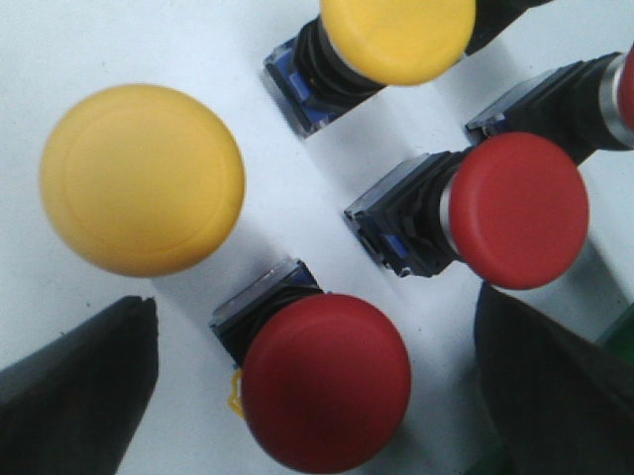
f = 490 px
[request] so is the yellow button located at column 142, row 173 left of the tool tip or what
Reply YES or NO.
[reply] YES.
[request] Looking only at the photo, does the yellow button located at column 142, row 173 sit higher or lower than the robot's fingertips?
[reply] Higher.
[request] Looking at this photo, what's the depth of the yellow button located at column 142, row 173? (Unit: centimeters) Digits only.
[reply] 9.4
